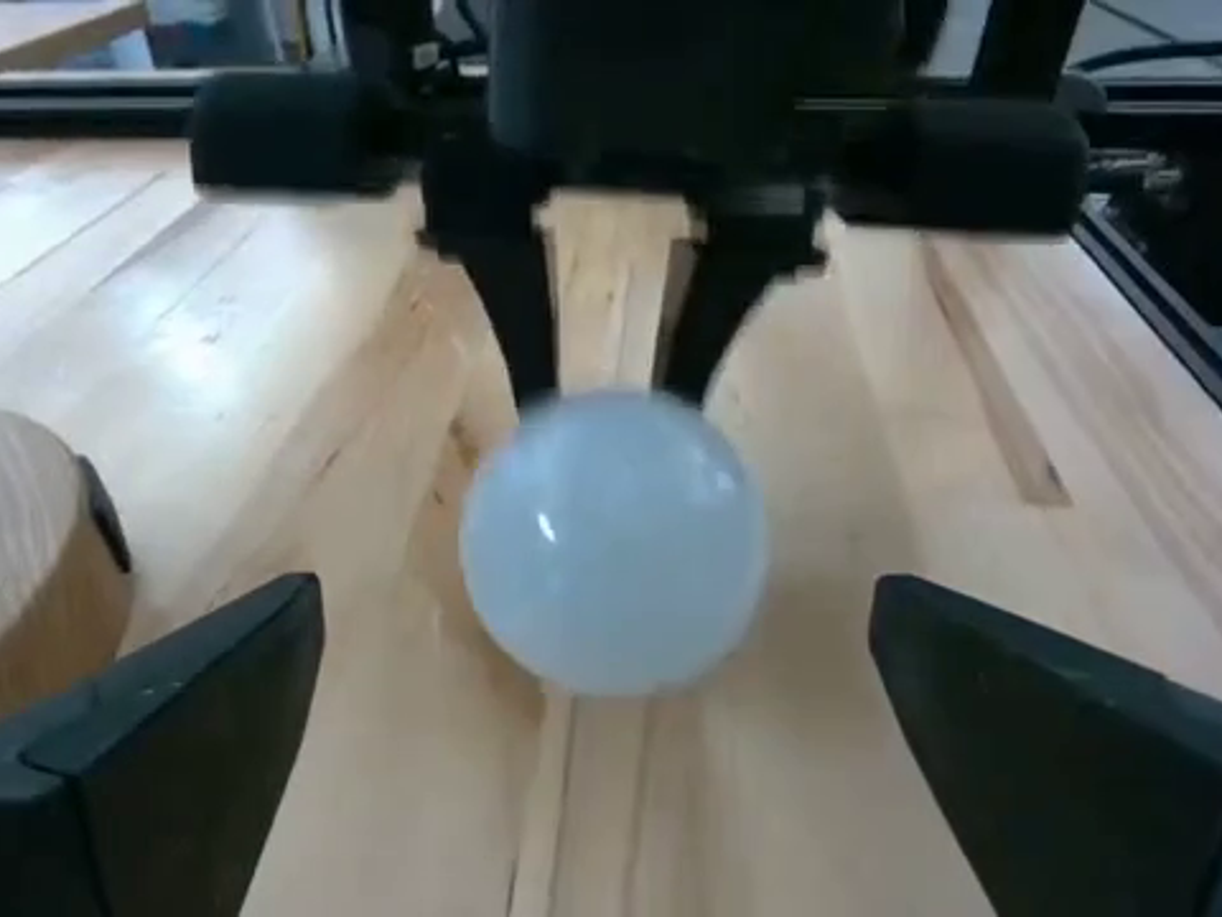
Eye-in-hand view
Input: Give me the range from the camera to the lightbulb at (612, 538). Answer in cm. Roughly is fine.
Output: 15 centimetres
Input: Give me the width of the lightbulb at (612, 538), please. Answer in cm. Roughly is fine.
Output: 6 centimetres
